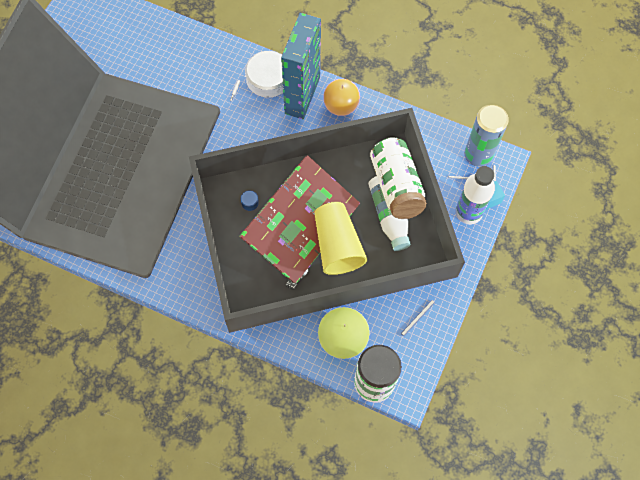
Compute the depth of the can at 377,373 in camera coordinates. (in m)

1.22 metres

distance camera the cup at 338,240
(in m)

1.30 metres

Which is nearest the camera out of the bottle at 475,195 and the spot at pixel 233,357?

the bottle at 475,195

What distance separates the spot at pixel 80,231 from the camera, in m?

1.42 metres

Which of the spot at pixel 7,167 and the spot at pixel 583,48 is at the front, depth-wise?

the spot at pixel 7,167

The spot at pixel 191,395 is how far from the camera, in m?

2.12 metres

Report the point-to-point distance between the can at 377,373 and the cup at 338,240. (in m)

0.22 metres

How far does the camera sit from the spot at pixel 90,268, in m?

1.41 metres

